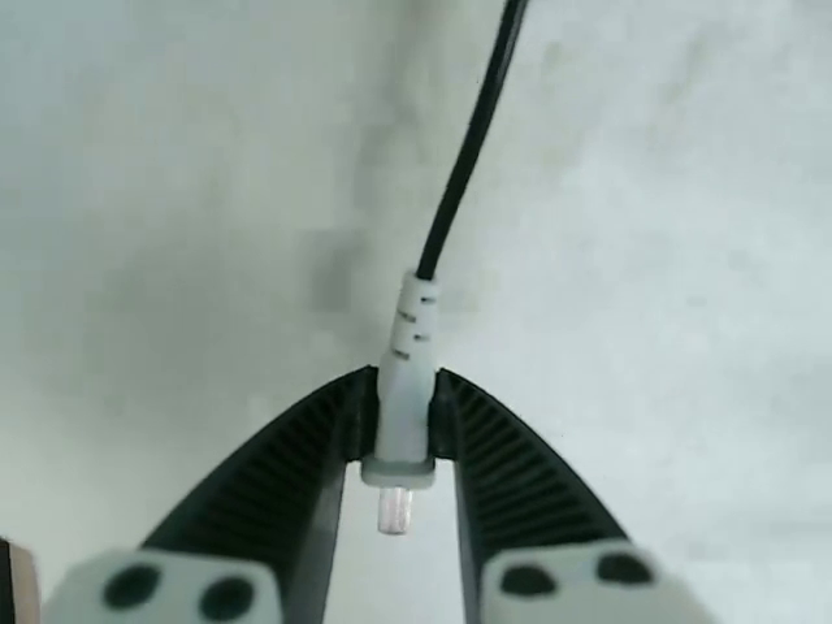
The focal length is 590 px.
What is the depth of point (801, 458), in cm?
15.1
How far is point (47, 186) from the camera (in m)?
0.129
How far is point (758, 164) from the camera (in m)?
0.122
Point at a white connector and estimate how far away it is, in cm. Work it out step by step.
Pixel: (399, 467)
Opposite edges: (397, 533), (402, 286)
Apparent span = sqrt((402 - 397)^2 + (533 - 286)^2) = 247 px
Physical span: about 5.3 cm
Depth = focal length * physical span / apparent span = 590 * 5.3 / 247 = 12.7 cm
